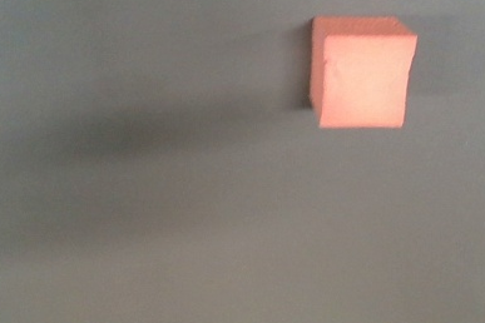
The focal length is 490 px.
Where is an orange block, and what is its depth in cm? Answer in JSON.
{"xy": [360, 71], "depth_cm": 32.3}
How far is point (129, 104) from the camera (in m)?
0.390
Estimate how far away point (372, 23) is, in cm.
34.4
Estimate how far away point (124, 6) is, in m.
0.352
